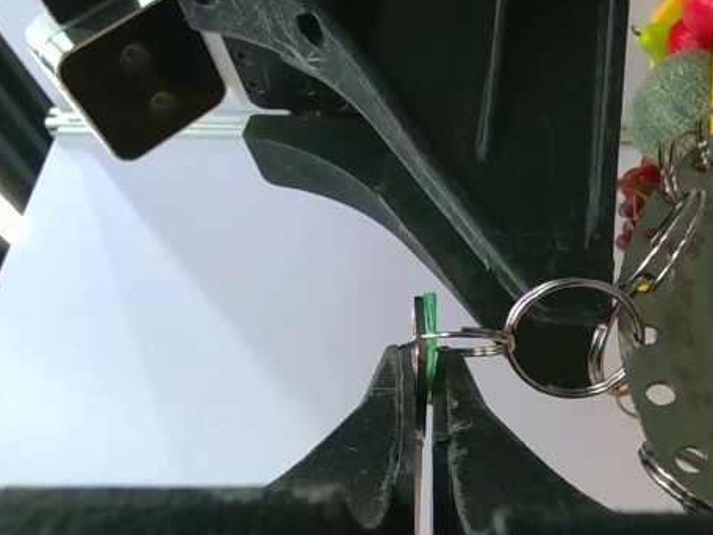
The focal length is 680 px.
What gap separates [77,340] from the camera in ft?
3.012

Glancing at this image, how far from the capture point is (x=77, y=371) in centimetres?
89.4

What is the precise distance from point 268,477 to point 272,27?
705 mm

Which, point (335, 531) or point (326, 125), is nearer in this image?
point (335, 531)

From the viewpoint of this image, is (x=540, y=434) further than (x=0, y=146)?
No

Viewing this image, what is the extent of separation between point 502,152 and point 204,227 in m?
0.889

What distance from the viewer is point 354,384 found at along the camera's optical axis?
2.722 ft

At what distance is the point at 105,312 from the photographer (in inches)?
36.72

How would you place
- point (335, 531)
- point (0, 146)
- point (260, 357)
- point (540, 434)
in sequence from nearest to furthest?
point (335, 531)
point (540, 434)
point (260, 357)
point (0, 146)

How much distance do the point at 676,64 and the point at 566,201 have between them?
1.942 feet

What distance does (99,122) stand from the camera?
0.200 metres

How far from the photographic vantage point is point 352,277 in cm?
90.5

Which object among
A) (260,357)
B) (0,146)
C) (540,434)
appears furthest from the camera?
(0,146)

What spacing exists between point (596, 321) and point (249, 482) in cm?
73.7

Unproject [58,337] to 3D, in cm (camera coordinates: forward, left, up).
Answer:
(92.4, 38.4, -9.1)

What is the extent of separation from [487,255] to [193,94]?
129mm

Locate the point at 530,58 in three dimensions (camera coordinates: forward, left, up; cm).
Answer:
(13.3, -3.5, 4.2)

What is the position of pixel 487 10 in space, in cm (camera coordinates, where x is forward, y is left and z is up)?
(14.3, -2.8, 5.5)

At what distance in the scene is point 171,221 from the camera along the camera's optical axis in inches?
39.18

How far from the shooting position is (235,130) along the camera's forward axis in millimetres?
1042

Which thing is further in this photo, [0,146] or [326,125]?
[0,146]

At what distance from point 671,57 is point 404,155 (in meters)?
0.599

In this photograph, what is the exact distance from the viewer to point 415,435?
0.099m
